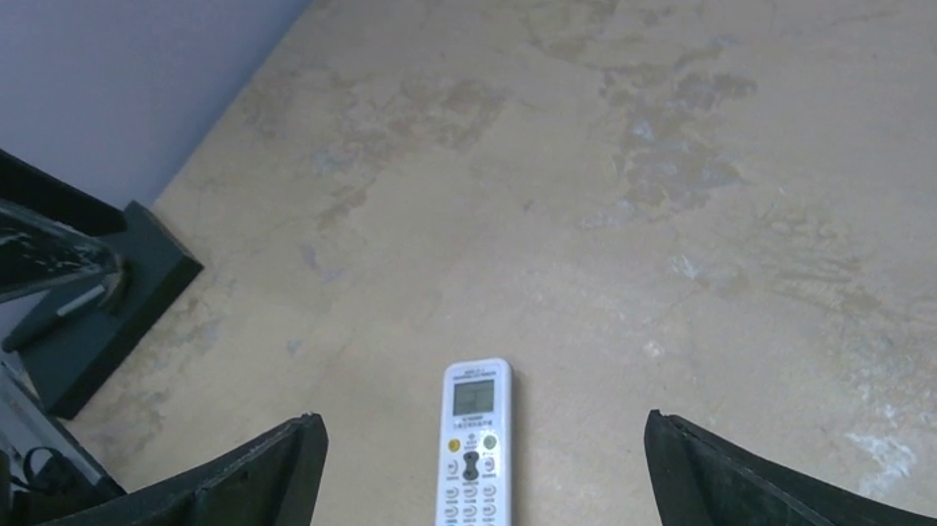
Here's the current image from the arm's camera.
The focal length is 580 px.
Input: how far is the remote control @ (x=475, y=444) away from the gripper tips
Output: Close to 234 millimetres.
